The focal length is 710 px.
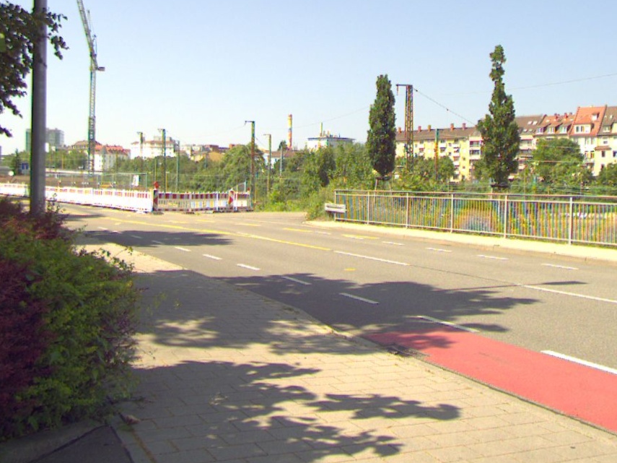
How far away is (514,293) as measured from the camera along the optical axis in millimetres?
10161

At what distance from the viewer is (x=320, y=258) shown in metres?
14.2

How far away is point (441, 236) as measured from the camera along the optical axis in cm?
2095

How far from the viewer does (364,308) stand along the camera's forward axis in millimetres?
8929

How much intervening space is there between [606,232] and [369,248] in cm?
713

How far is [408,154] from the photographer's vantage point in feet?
200

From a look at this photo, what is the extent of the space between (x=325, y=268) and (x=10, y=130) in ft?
20.7

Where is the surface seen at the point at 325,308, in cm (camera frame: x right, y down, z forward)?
(21, 91, 883)

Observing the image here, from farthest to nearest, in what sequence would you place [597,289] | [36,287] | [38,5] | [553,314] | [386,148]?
[386,148]
[597,289]
[553,314]
[38,5]
[36,287]

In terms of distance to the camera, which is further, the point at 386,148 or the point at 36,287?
the point at 386,148

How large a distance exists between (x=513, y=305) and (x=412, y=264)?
14.5ft

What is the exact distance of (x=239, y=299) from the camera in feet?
27.9

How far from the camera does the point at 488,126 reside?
24445 mm

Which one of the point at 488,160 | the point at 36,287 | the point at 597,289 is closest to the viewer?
the point at 36,287

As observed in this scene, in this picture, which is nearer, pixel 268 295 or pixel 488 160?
pixel 268 295

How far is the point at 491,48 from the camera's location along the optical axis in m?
23.9

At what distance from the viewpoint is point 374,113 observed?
30601 mm

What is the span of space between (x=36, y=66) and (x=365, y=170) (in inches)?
1437

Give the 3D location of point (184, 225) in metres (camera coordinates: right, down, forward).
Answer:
(-3.99, -0.19, 22.68)

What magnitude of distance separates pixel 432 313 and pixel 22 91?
17.3 feet

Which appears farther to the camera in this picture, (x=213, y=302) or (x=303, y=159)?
(x=303, y=159)

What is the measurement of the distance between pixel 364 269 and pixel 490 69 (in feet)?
45.8

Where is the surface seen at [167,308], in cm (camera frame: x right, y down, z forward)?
(-152, 78, 762)
